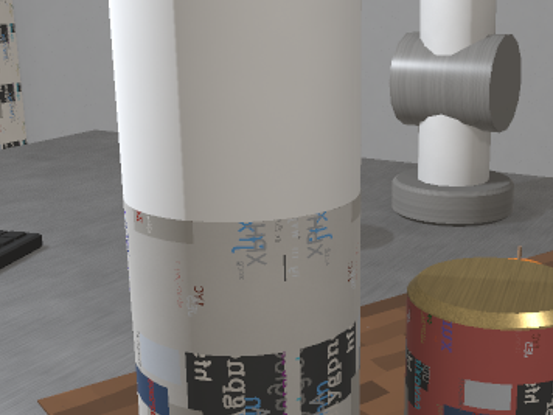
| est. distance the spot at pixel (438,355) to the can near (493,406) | 1.1 inches |
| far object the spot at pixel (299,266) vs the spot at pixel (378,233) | The spot at pixel (378,233) |
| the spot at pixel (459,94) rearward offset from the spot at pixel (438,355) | 18.1 inches |
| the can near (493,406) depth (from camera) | 12.3 inches |
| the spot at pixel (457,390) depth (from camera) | 12.5 inches |
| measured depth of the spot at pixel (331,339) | 11.6 inches |
